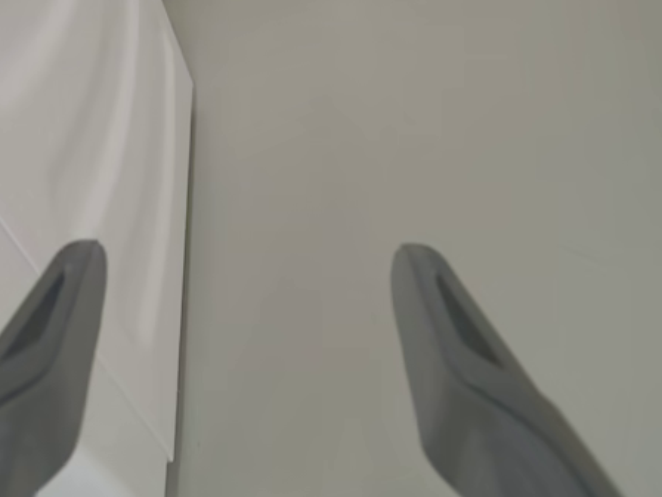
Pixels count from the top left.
From where the picture was taken, pixel (53, 126) is about 13.6 in away.
From where the picture was taken, pixel (64, 340) is about 3.4 in away.
From where the picture was taken, pixel (594, 389) is about 18.2 in away.
From where the picture was taken, pixel (217, 459) is about 18.4 in away.
